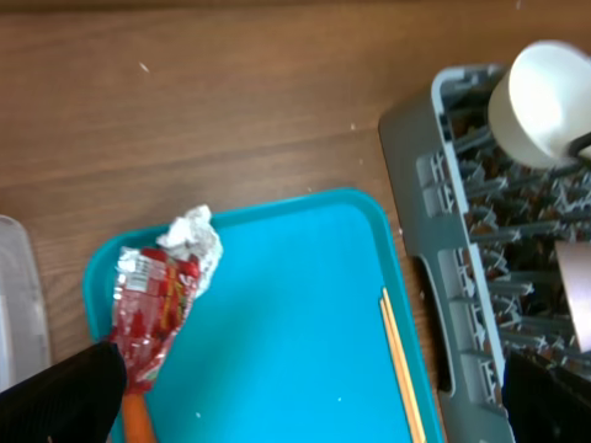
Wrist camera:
If someone said the camera shows the white cup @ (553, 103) on the gripper's left, would you agree or disagree?

disagree

If the arm must approach the white cup from the side without crossing over the red snack wrapper in the image, should it come from the left or right?

right

Tearing strips off a print of this image starting at its bottom, which of the white cup or the red snack wrapper is torn away first?

the red snack wrapper

If the camera had to dodge the red snack wrapper, which way should it dodge, left or right?

right

